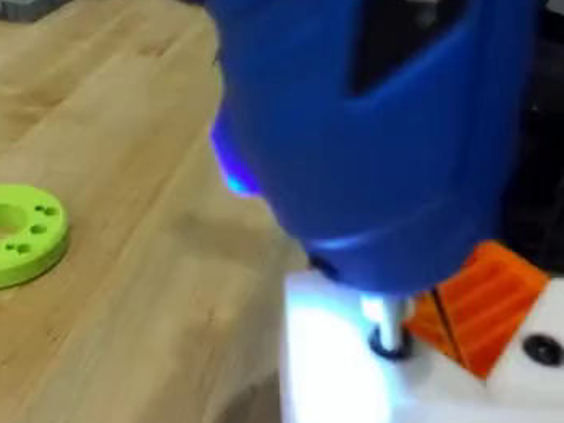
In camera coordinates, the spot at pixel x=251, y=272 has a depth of 39.7cm.
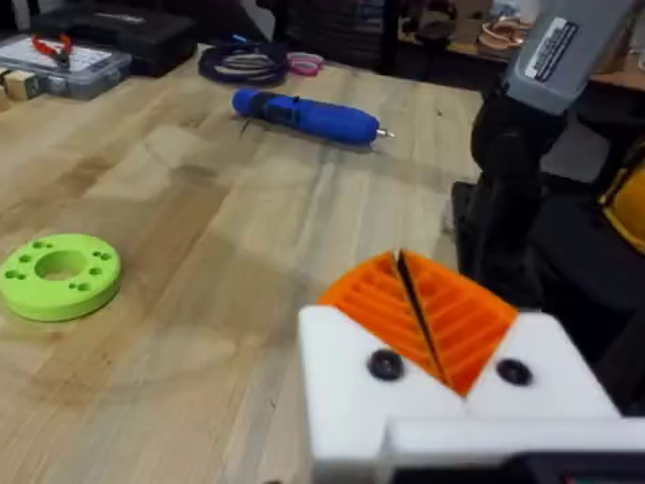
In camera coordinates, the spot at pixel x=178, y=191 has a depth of 51.0cm.
